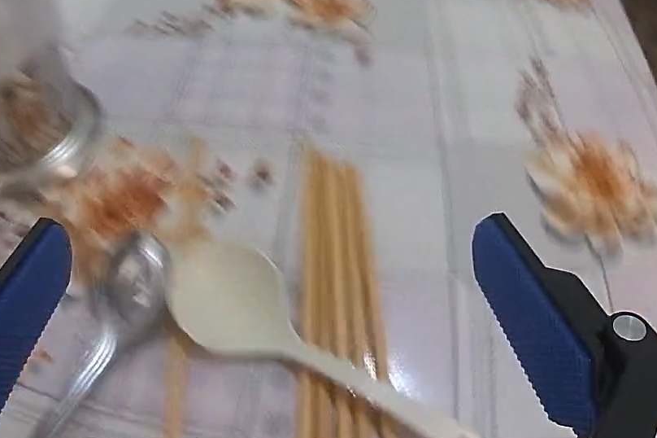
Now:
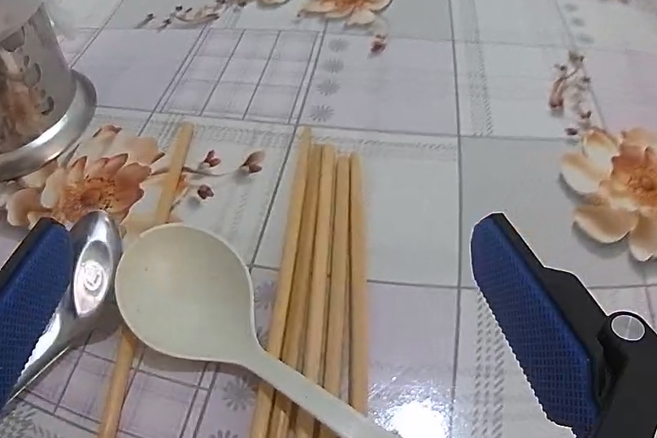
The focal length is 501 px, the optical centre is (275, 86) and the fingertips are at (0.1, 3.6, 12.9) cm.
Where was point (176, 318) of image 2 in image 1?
[221, 319]
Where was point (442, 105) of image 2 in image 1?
[424, 113]
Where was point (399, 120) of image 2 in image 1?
[387, 128]
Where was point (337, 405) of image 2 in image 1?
[368, 380]
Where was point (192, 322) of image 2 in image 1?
[235, 321]
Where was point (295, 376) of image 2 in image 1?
[332, 360]
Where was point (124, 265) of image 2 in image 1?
[170, 277]
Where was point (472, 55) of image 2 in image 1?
[448, 65]
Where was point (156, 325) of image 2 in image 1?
[204, 326]
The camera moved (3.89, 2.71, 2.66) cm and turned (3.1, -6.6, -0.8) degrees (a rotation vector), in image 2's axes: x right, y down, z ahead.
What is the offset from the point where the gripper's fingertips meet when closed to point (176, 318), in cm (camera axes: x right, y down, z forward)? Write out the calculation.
Match in image 1: (221, 319)
Lens distortion: large, but it has little effect on this depth
Corrected for the turn = (221, 319) rotated by (-3.1, 6.6, 0.8) degrees = (275, 351)
Shift in x = 275 - 176 = 99 px
Pixels from centre = 275 - 275 = 0 px
Depth = (focal length × move right - pixels from centre × move ahead) / shift = (501 × 3.89 - 0 × 2.66) / 99 = (1948.89 - 0) / 99 = 1948.89 / 99 = 19.7 cm
Right of the camera ≈ -4.3 cm
Down from the camera ≈ 10.0 cm
Offset = (right, down, depth) - fingertips = (-4.3, 10.0, 19.7) - (0.1, 3.6, 12.9) = (-4.4, 6.4, 6.8) cm
Between the fingers? no
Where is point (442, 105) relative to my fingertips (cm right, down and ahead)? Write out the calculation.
Match in image 1: (424, 113)
Lens distortion: small
Corrected for the turn = (424, 113) rotated by (-3.1, 6.6, 0.8) degrees = (490, 145)
Shift in x = 490 - 442 = 48 px
Pixels from centre = 490 - 275 = 215 px
Depth = (focal length × move right - pixels from centre × move ahead) / shift = (501 × 3.89 - 215 × 2.66) / 48 = (1948.89 - 571.9) / 48 = 1376.99 / 48 = 28.7 cm
Right of the camera ≈ 10.0 cm
Down from the camera ≈ 1.1 cm
Offset = (right, down, depth) - fingertips = (10.0, 1.1, 28.7) - (0.1, 3.6, 12.9) = (9.9, -2.5, 15.8) cm
Between the fingers? no
